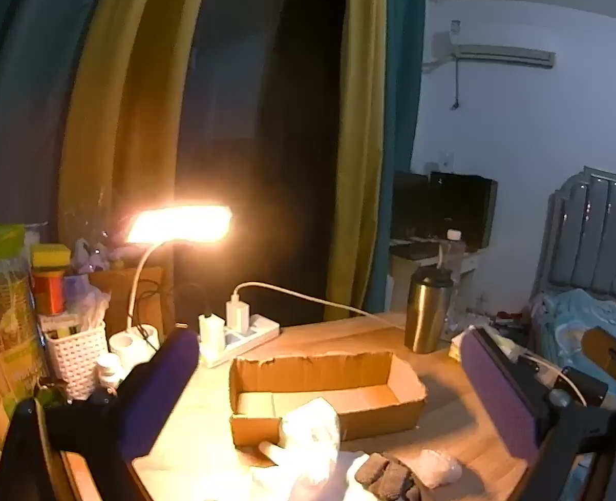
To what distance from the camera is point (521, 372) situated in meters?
0.072

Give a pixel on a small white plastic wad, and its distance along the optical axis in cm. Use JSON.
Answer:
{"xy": [437, 467], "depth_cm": 26.6}

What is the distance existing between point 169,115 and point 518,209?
6.980ft

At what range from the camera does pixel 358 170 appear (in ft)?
3.595

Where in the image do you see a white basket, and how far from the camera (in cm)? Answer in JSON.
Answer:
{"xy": [76, 357], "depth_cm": 33.2}

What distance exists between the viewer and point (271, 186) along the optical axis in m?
1.122

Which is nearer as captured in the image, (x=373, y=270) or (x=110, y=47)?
(x=110, y=47)

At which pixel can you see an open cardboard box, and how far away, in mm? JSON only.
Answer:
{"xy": [324, 391], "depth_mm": 470}

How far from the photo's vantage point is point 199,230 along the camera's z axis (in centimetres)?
37.8

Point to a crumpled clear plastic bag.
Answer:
[309,429]

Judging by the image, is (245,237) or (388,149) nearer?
(245,237)

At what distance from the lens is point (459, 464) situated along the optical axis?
0.924ft

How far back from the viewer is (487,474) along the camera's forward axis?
0.904ft

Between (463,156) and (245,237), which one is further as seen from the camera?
(463,156)

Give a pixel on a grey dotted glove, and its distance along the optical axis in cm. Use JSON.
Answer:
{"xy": [399, 480], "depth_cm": 25.4}

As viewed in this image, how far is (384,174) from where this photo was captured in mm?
1207

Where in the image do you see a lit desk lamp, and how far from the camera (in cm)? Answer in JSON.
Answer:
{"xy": [178, 224], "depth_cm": 33.4}

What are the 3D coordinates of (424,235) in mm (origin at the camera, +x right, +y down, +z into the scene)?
(745, -96, 1917)

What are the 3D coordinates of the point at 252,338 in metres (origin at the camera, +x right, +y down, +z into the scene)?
(-0.109, 0.169, 0.582)

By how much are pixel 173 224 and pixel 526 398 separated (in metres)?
0.342

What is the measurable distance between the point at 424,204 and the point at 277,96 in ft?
3.871

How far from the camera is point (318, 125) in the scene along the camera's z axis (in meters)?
1.189

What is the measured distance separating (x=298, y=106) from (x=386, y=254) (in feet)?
2.384
